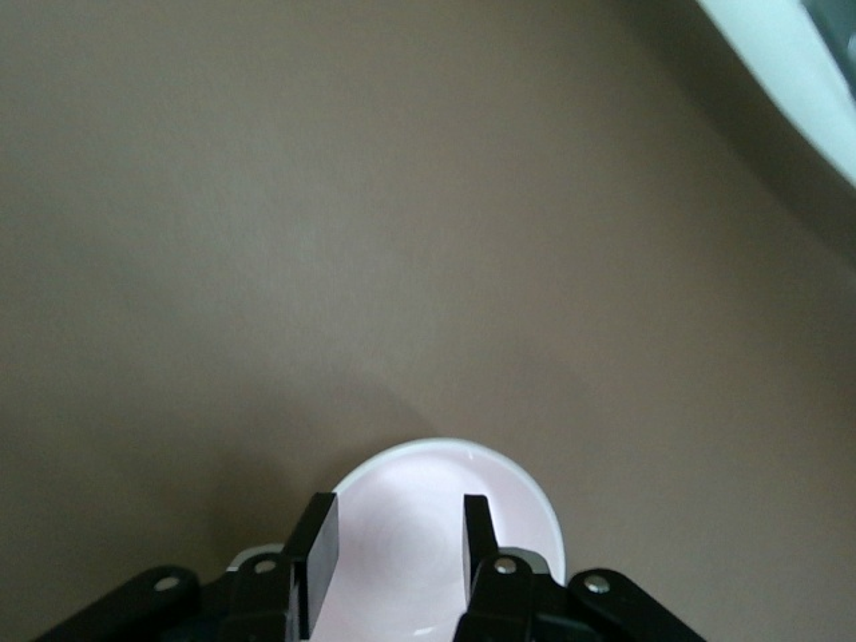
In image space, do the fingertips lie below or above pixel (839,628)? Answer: In the image, the fingertips are above pixel (839,628).
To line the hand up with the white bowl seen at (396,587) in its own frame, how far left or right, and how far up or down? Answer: Shift 0.007 metres left and 0.067 metres down.
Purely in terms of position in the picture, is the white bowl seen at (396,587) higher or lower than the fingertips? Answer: In the picture, the white bowl seen at (396,587) appears lower than the fingertips.
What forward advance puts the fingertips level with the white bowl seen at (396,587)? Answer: 0.072 metres along the approach axis.
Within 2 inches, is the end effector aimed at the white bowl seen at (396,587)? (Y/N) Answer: N
